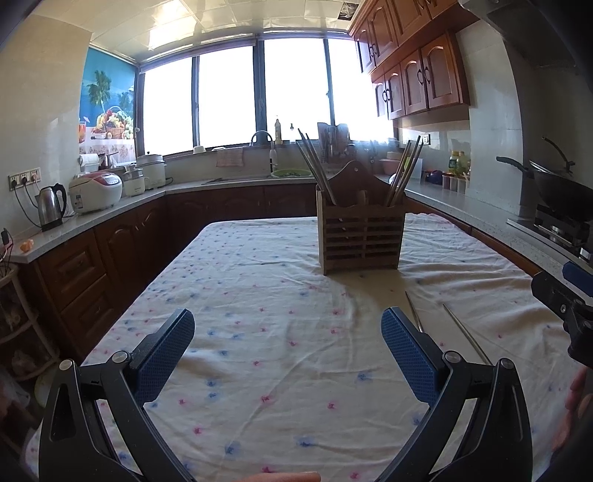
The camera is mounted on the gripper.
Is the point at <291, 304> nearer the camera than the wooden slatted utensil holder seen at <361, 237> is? Yep
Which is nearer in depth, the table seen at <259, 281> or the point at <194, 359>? The point at <194, 359>
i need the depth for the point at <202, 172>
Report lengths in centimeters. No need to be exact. 188cm
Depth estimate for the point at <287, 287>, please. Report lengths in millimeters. 340mm
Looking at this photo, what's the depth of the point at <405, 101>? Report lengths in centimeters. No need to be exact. 116cm
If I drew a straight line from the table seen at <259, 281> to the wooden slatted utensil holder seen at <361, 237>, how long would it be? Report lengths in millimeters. 178mm
